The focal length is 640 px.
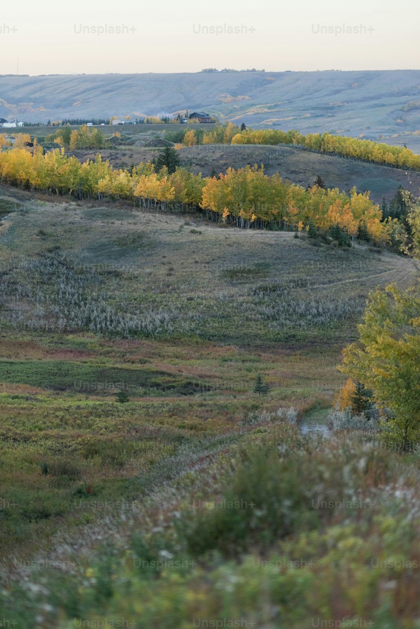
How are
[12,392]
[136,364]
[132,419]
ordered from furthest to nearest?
1. [136,364]
2. [12,392]
3. [132,419]

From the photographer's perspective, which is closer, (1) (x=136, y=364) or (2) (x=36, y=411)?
(2) (x=36, y=411)

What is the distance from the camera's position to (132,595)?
197 inches

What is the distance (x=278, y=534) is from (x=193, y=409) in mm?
23215

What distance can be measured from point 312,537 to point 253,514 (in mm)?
863

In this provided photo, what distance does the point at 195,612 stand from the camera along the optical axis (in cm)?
446

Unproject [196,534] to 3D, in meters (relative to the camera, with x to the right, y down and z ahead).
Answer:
(-0.12, 2.03, 5.98)

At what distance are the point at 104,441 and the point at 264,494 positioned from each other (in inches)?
654

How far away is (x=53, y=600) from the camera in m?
5.63

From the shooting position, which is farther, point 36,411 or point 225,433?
point 36,411

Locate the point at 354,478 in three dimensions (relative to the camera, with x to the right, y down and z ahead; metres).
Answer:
(1.48, 1.68, 6.69)

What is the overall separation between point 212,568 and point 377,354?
445 inches

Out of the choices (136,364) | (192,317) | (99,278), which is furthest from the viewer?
(99,278)

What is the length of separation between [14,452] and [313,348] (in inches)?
1354

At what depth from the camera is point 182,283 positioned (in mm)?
66431

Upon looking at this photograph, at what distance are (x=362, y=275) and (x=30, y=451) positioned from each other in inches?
2231

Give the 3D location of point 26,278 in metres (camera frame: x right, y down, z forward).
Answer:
(-19.05, -3.72, 65.68)

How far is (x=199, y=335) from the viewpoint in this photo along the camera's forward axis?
53.1m

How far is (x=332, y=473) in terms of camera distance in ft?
22.0

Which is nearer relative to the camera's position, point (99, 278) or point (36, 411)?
point (36, 411)

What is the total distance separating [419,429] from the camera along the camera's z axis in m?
15.6

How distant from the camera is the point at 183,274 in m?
68.9

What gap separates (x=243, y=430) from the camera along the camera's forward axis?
20733mm
